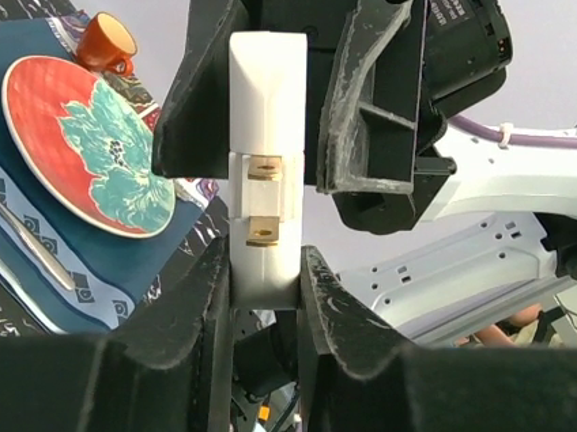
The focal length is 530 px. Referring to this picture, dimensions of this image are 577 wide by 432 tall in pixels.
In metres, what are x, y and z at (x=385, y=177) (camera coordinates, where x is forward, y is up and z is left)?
(0.186, 0.014, -0.034)

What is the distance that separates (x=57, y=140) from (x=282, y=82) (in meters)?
0.459

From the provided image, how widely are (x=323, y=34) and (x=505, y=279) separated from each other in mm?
361

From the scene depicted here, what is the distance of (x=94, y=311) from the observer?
0.440 metres

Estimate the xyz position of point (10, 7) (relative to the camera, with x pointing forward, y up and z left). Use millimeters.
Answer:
(576, 236, 315)

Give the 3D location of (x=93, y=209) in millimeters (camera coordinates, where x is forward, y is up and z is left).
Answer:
(491, 6, 183)

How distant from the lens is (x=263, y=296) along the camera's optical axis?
0.124m

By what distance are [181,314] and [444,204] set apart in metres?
0.296

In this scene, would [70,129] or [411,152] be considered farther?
[70,129]

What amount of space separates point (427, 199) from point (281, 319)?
25.8 centimetres

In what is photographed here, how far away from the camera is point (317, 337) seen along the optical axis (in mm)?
91

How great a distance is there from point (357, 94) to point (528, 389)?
11.4 cm

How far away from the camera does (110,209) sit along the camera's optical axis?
518 millimetres

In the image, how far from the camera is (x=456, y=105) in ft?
0.995

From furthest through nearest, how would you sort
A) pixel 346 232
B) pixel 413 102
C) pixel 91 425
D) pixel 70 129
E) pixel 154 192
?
pixel 346 232 → pixel 154 192 → pixel 70 129 → pixel 413 102 → pixel 91 425

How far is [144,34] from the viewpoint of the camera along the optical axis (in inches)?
29.44

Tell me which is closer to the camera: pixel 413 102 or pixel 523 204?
pixel 413 102

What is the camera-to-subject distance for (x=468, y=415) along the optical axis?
0.122ft

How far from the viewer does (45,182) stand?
43.8cm

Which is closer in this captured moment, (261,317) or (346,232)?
(261,317)

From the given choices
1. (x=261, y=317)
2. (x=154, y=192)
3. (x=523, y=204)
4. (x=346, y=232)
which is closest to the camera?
(x=523, y=204)

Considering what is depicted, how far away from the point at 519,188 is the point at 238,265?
0.316 meters

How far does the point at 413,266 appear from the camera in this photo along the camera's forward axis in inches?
19.60
